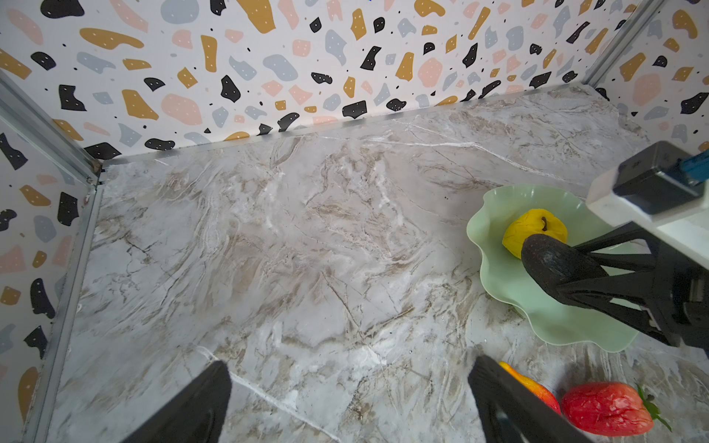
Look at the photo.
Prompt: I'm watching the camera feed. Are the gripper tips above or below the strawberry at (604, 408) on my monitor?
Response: Above.

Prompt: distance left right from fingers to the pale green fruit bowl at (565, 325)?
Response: 10.9 in to the right.

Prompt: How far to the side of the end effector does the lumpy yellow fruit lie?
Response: 10.3 in to the right.

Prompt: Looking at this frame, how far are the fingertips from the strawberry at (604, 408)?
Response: Approximately 13.6 in.

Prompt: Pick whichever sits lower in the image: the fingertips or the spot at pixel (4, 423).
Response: The spot at pixel (4, 423).

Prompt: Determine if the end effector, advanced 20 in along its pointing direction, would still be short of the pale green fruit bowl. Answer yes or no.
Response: No.

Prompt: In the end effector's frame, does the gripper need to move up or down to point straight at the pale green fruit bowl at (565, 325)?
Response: Down.

